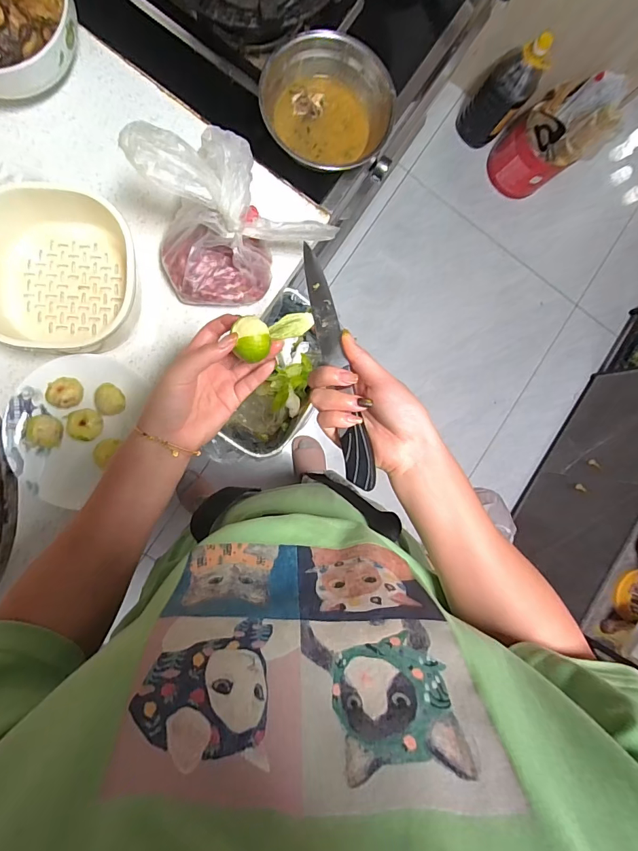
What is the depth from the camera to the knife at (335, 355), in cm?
36.5
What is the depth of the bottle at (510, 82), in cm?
128.8
